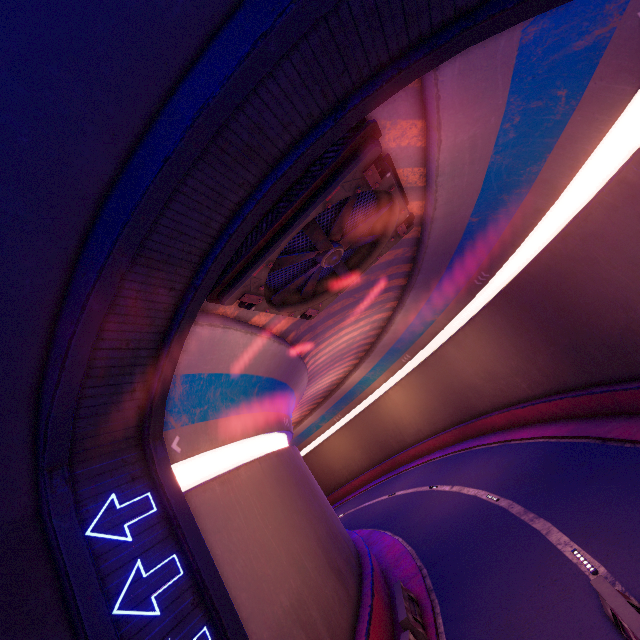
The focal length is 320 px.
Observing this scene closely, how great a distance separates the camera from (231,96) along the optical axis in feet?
15.8

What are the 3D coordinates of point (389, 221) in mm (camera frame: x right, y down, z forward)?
(2387, -3384, 10992)

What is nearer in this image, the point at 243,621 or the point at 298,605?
the point at 243,621

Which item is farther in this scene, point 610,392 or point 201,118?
point 610,392

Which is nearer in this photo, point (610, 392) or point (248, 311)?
point (248, 311)

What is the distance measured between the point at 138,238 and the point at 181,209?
39.6 inches

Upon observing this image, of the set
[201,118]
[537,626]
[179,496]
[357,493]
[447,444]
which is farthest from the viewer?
[357,493]

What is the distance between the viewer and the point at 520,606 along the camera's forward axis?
9.07m

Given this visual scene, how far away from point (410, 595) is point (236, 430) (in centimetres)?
899

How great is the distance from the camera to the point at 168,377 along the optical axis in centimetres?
791

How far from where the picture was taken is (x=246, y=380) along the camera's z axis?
1238 centimetres

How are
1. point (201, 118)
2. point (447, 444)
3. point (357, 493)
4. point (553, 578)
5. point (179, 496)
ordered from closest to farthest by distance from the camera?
point (201, 118)
point (179, 496)
point (553, 578)
point (447, 444)
point (357, 493)

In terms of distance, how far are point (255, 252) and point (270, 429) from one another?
9229mm

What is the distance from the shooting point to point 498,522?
13633mm

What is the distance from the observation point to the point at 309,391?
3297cm

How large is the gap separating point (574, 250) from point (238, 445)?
47.8ft

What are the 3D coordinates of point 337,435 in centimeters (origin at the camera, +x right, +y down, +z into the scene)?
(240, 1584, 4388)

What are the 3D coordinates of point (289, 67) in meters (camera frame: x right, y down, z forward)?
(-0.49, -4.08, 5.17)

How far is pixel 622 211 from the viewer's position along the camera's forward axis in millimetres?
9258

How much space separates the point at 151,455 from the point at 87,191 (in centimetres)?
581

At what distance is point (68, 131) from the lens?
464 cm

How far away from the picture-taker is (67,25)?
3.88 meters

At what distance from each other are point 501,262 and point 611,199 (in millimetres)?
6370
